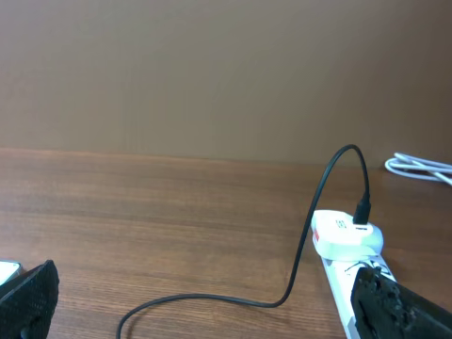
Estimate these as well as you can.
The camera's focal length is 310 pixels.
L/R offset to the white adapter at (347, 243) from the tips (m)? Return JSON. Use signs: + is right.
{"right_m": 0.151}
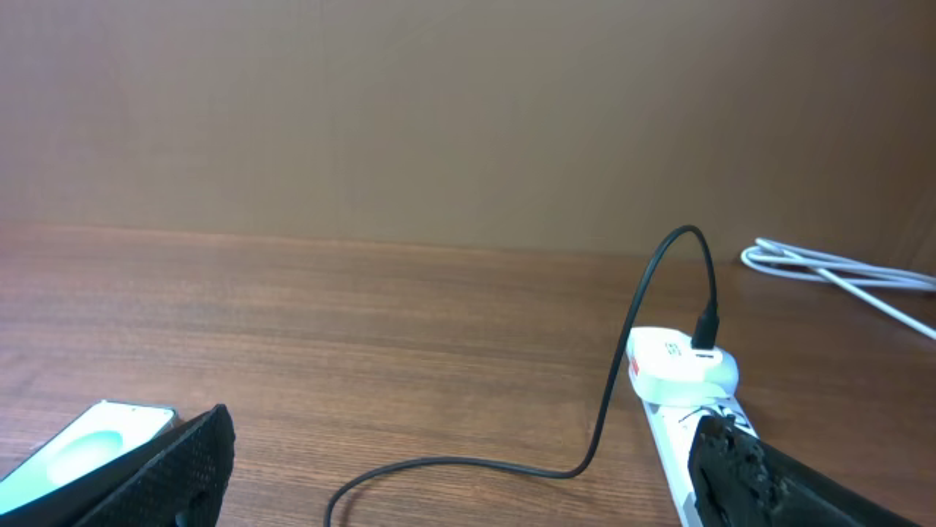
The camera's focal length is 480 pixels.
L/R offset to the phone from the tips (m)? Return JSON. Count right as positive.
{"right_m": -0.246}
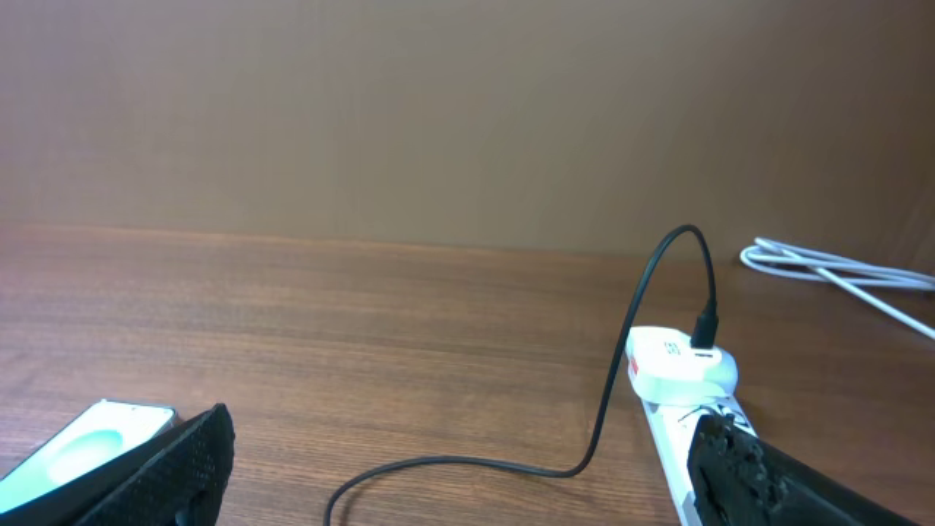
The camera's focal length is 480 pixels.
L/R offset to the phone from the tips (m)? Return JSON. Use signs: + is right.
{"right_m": -0.246}
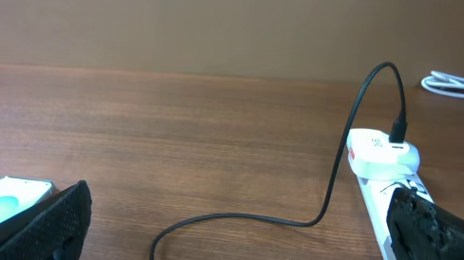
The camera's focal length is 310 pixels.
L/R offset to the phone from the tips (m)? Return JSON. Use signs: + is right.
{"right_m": -0.244}
